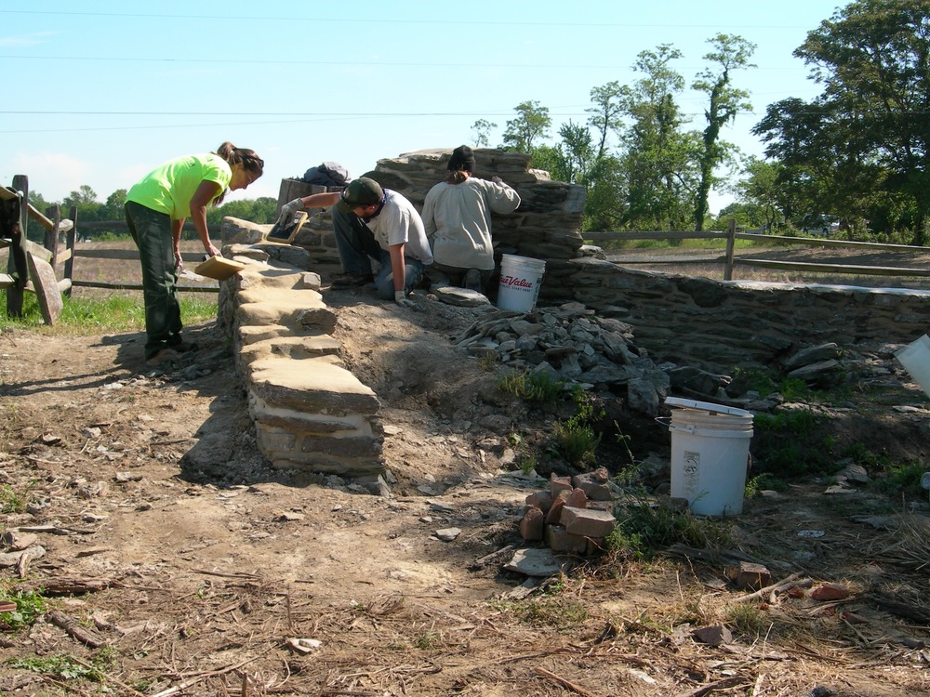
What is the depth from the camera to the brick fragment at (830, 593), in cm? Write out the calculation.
Edges: (810, 592), (850, 592)
Actual size across the line of sight ≈ 11.6 cm
Apparent size = 850 - 810 = 40 px
Focal length ≈ 1370 px
Depth = focal length * actual size / apparent size = 1370 * 11.6 / 40 = 397.3 cm
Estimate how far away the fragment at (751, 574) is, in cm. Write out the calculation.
Edges: (735, 576), (771, 576)
Actual size across the line of sight ≈ 10.5 cm
Apparent size = 771 - 735 = 36 px
Depth = focal length * actual size / apparent size = 1370 * 10.5 / 36 = 399.6 cm
